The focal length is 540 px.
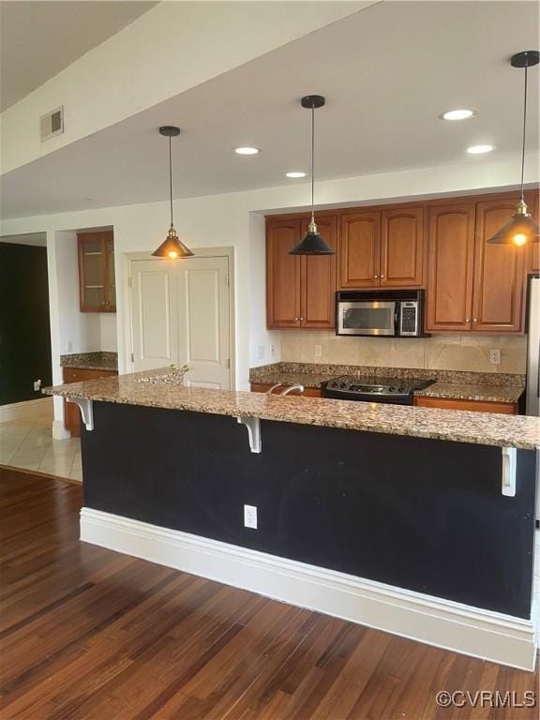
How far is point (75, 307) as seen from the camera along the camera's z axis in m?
6.08

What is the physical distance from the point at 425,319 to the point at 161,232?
254 cm

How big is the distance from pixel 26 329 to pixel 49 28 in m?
5.28

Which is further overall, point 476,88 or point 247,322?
point 247,322

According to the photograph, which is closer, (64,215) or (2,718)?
(2,718)

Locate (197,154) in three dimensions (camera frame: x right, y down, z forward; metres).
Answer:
(-0.45, -1.26, 3.29)

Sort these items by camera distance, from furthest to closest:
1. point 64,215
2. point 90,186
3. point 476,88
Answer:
1. point 64,215
2. point 90,186
3. point 476,88

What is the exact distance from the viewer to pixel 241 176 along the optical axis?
395 cm

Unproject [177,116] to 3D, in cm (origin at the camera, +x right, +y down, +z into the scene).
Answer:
(-45, -118, 260)

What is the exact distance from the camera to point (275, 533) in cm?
271

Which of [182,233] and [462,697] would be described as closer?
[462,697]

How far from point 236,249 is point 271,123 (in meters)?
1.95

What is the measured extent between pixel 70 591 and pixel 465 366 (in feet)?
10.7

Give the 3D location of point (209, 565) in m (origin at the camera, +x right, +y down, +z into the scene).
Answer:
(-0.33, 1.11, 2.88)

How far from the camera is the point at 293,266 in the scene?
470 centimetres

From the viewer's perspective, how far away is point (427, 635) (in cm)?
231

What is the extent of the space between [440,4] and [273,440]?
188 centimetres

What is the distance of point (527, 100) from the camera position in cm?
239

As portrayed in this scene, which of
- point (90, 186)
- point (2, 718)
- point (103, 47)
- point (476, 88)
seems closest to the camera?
point (2, 718)

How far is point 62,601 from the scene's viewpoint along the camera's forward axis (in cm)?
268

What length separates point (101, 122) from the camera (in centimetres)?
278

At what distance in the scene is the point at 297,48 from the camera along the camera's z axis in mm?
1898

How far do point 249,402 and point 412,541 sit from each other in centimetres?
98
